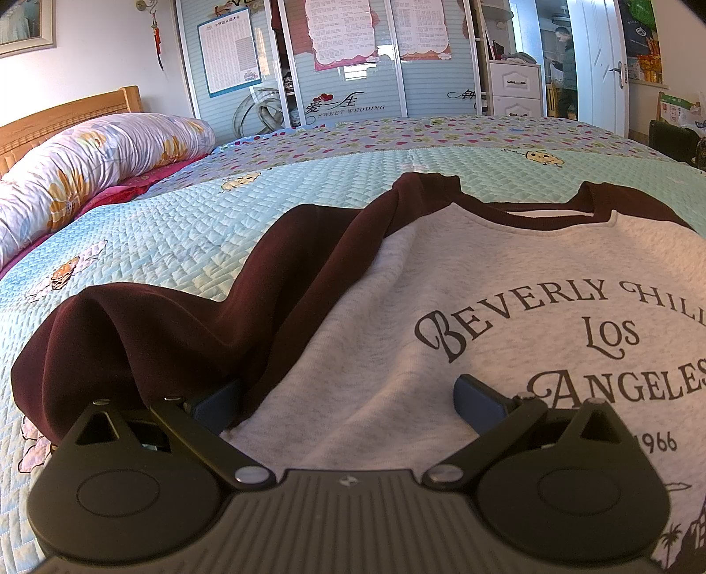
How far back from point 509,557 is point 324,363 along the optical axis in millimetres? A rough figure will do. Leave out the unit. 101
Less than 1200 millimeters between the lens and point 214,55? no
the depth at point 164,403 in millimetres? A rough figure will do. Leave out the unit. 84
From this vantage point, how far off is point 340,26 in millimetres? A rough figure will do. Leave out the unit. 1456
From the camera, how far is point 166,428 in millimetres? A rough figure will do. Leave out the unit. 74
Estimate depth: point 200,399. Measure in millimetres. A rough figure will do. Leave out the unit. 97
